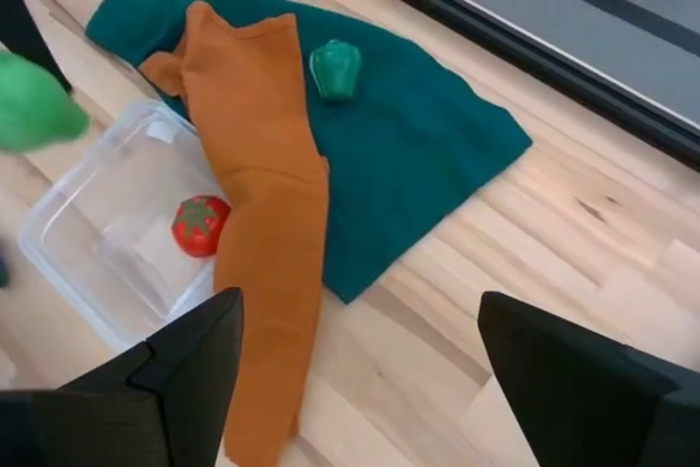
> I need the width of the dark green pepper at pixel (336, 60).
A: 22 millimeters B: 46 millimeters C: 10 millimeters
B: 46 millimeters
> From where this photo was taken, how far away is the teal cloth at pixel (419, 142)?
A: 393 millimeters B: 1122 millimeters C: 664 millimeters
A: 393 millimeters
